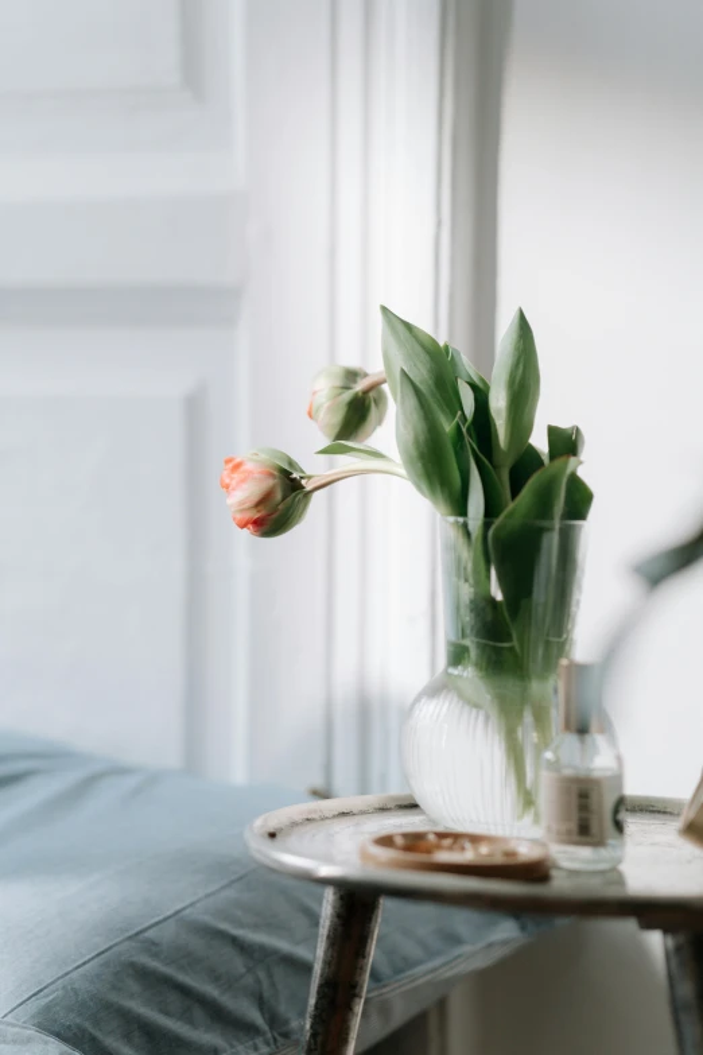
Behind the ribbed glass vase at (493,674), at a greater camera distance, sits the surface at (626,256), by 55 cm.
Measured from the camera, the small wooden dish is 112 cm away.
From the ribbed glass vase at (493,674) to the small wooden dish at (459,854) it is 17 cm.
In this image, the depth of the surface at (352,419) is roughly 141 cm.
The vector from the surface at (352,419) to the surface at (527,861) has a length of 43 cm.
